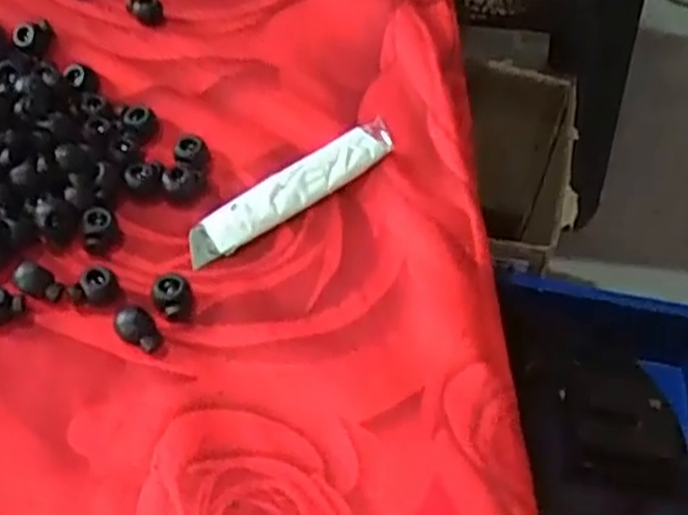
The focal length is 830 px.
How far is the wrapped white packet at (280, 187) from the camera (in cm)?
36.0
